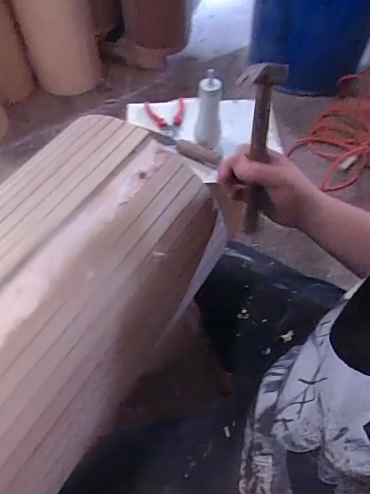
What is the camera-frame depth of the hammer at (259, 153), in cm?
47.3
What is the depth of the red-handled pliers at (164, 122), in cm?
100.9
